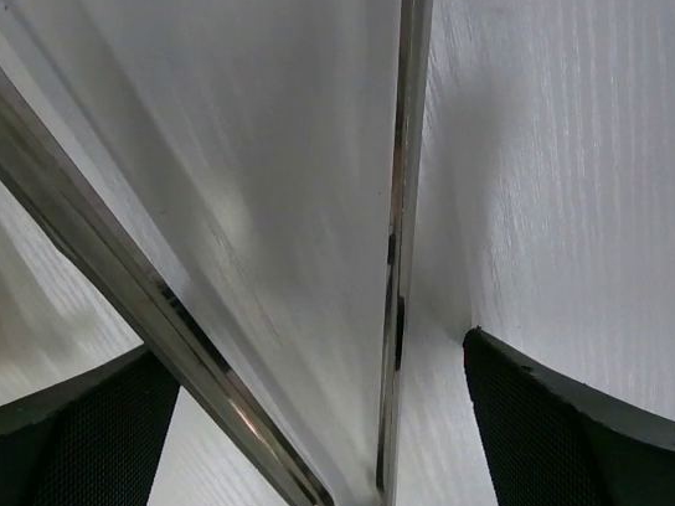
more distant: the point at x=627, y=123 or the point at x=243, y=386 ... the point at x=243, y=386
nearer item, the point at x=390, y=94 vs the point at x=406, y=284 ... the point at x=390, y=94
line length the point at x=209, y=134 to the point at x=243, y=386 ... 8.0cm
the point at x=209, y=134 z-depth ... 12.0cm
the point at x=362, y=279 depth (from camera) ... 13.9cm
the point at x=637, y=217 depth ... 13.2cm
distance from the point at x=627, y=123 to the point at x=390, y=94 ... 5.9cm
